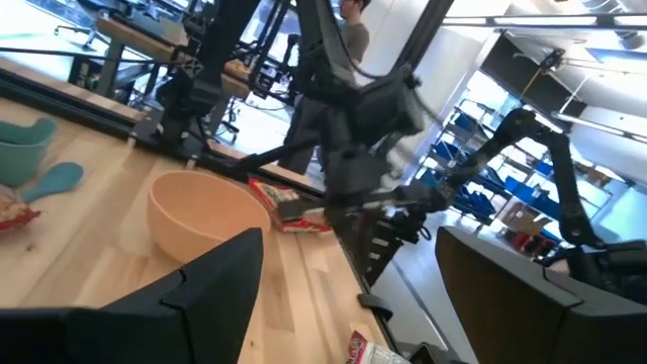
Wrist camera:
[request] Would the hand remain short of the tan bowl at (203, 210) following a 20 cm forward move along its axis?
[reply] Yes
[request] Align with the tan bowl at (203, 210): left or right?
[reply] left
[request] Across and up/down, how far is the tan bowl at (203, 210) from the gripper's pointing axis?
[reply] Left by 18.1 cm; down by 13.3 cm
